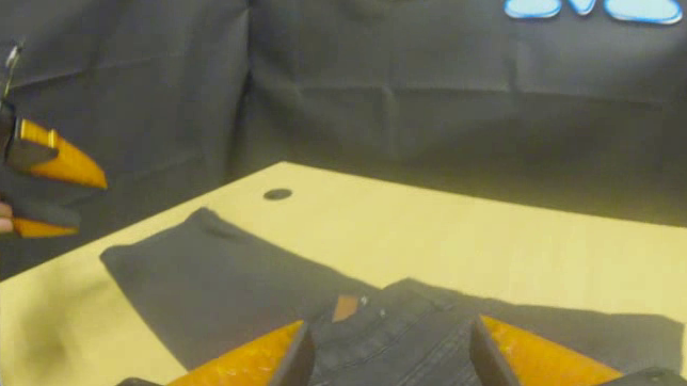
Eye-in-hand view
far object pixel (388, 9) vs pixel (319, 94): pixel (319, 94)
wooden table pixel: (592, 269)
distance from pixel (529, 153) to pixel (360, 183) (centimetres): 38
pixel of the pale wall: No pale wall in view
